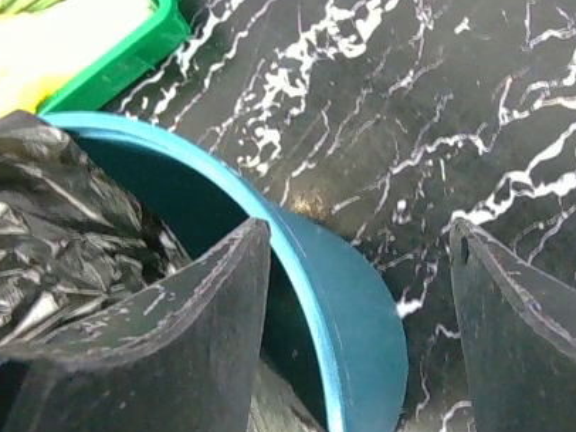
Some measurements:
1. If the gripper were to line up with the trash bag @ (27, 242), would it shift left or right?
Left
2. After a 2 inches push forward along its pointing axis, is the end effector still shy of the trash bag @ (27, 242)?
No
